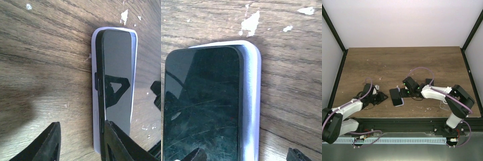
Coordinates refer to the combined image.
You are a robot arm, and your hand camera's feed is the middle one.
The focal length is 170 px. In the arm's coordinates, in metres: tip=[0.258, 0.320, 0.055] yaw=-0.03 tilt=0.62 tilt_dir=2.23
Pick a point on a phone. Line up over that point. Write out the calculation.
Phone: pixel (202, 120)
Spot straight below the gripper: (266, 144)
Error right in the image ≈ -0.047 m
Error up in the image ≈ 0.019 m
Image right, in the arm's axes = (cos(yaw), sin(yaw)) = (cos(-0.03), sin(-0.03)) = (1.000, -0.030)
Image up, in the arm's axes = (-sin(yaw), cos(yaw)) = (0.030, 1.000)
Move = error right * image right + error up * image up = -0.047 * (1.000, -0.030) + 0.019 * (0.030, 1.000) = (-0.046, 0.020) m
Target = tip + move = (0.258, 0.320) + (-0.046, 0.020) = (0.212, 0.340) m
Length of the move = sqrt((-0.046)^2 + 0.020^2) = 0.050 m
Lined up before the move (within 0.02 m)? 0.050 >= 0.02, so no
